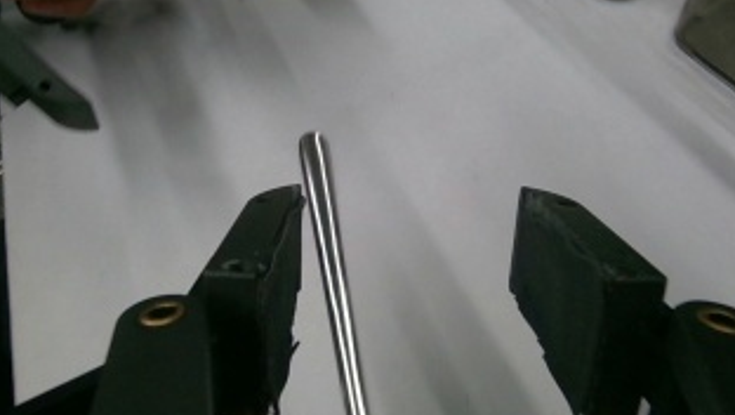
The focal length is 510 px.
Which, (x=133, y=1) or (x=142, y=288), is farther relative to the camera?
(x=133, y=1)

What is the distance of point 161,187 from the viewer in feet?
0.673

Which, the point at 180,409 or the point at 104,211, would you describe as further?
the point at 104,211

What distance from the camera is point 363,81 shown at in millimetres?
213

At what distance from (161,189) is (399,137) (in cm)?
9.7

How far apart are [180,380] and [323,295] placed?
117 mm

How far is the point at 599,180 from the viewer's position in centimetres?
17.2

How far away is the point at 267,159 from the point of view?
0.662 feet

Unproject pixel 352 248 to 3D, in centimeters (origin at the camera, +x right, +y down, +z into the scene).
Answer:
(-0.5, 1.4, 17.7)

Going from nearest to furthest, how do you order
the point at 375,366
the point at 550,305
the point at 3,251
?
1. the point at 550,305
2. the point at 375,366
3. the point at 3,251

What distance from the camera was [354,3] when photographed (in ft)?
0.776

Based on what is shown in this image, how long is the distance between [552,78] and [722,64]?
0.055m

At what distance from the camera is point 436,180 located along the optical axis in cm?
18.3

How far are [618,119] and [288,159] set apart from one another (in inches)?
4.80

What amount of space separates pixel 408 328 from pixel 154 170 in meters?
0.124

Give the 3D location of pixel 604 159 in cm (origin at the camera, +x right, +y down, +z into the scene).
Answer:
(8.1, -1.7, 17.5)

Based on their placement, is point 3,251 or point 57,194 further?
point 3,251

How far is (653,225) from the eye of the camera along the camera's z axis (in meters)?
0.161

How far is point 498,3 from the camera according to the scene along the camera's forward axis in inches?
8.67

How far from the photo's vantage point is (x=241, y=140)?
20.9 centimetres

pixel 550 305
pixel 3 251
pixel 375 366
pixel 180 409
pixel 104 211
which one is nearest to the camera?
pixel 180 409

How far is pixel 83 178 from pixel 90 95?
0.159 ft

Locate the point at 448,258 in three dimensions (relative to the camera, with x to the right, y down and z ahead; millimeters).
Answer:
(26, 16, 168)
